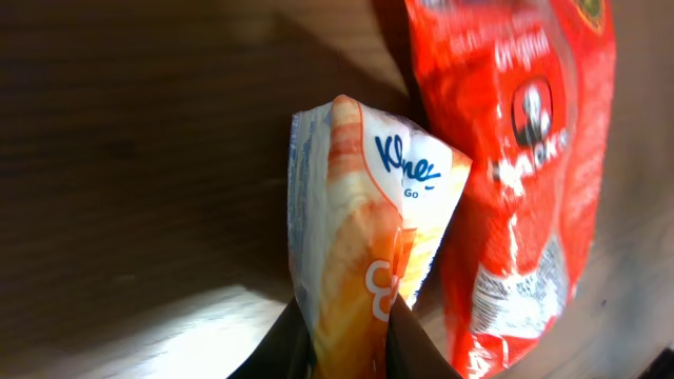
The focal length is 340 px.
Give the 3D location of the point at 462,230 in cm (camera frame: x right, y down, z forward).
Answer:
(4.4, 1.4, 12.2)

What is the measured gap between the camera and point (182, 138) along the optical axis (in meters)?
0.082

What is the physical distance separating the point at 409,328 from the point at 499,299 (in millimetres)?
66

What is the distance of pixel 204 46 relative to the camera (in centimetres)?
8.0

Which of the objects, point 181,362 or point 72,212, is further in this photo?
point 181,362

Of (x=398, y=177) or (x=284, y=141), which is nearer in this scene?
(x=398, y=177)

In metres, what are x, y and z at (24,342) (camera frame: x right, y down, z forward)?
(-0.070, 0.034, 0.076)

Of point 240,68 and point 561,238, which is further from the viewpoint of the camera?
point 561,238

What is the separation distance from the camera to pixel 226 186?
0.091 m

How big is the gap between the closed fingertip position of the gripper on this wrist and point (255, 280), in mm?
26

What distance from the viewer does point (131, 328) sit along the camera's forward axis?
87 mm

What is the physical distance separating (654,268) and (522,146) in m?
0.316

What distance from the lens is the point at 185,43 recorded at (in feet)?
0.256

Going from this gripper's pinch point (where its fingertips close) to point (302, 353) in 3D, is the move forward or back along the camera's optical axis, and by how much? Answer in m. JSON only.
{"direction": "back", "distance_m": 0.027}

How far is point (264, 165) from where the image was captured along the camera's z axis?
0.311 feet

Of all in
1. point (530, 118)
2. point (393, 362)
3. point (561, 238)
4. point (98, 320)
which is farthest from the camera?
point (561, 238)

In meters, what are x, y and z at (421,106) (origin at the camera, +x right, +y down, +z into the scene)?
(0.029, -0.029, 0.119)

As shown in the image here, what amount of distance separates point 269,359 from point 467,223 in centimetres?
8.4

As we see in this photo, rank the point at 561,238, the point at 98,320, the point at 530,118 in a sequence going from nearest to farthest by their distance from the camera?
the point at 98,320, the point at 530,118, the point at 561,238

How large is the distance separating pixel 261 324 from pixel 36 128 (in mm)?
76

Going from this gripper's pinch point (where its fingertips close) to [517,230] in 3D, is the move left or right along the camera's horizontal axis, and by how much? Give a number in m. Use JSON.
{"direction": "right", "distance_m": 0.061}

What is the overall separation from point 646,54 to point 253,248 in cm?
25.0

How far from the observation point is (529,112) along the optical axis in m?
0.107

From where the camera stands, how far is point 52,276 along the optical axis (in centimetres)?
7.5

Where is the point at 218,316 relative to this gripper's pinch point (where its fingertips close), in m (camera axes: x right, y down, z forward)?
(-0.034, 0.003, 0.003)

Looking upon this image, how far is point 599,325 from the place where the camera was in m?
0.269

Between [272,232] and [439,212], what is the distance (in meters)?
0.048
